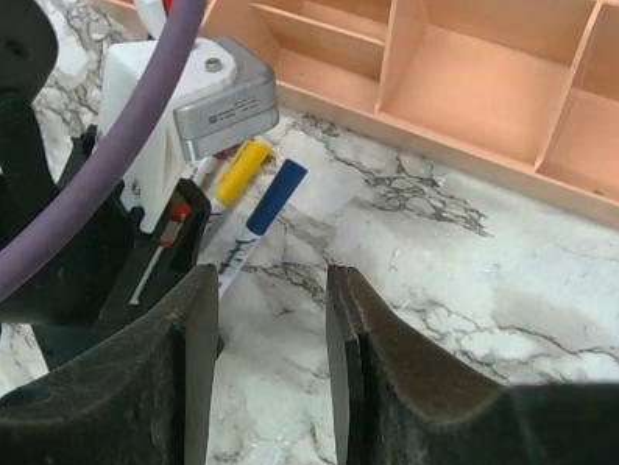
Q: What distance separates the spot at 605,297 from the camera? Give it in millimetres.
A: 293
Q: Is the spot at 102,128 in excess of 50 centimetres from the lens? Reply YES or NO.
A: NO
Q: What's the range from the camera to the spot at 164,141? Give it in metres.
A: 0.208
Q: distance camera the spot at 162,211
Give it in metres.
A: 0.225
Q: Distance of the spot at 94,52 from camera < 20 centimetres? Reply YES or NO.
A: NO
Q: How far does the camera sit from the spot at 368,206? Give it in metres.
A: 0.335
